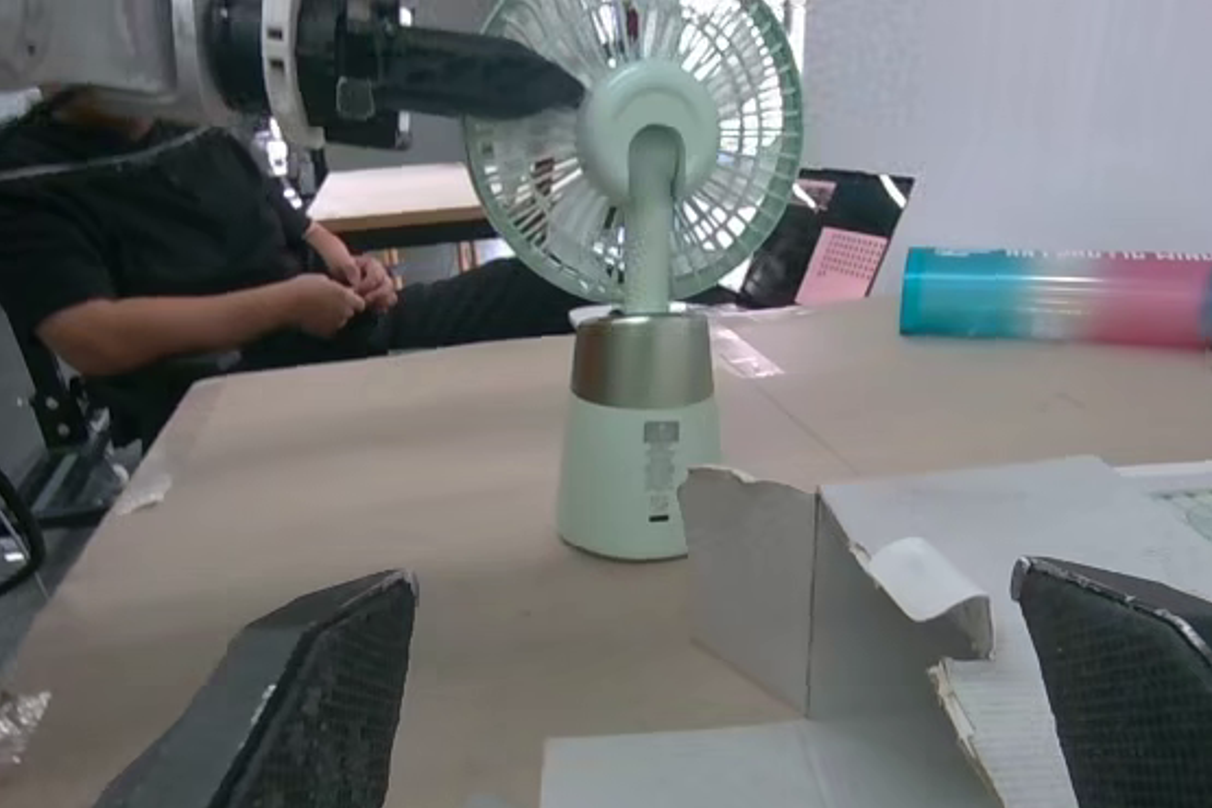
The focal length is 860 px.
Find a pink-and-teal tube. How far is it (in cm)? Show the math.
Position in the image: (1007, 293)
Endpoints: (1076, 338), (1079, 251)
Size in the image = sqrt((1079 - 1076)^2 + (338 - 251)^2) = 87 px
Real size: about 6.0 cm
Depth = focal length * real size / size in the image = 860 * 6.0 / 87 = 59.3 cm
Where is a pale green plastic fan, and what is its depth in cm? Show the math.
Position in the image: (706, 46)
Endpoints: (468, 148), (800, 148)
Size in the image = 800 - 468 = 332 px
Real size: about 13.2 cm
Depth = focal length * real size / size in the image = 860 * 13.2 / 332 = 34.2 cm
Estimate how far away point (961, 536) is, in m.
0.20
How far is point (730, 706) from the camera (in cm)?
27.7
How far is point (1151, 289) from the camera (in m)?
0.57
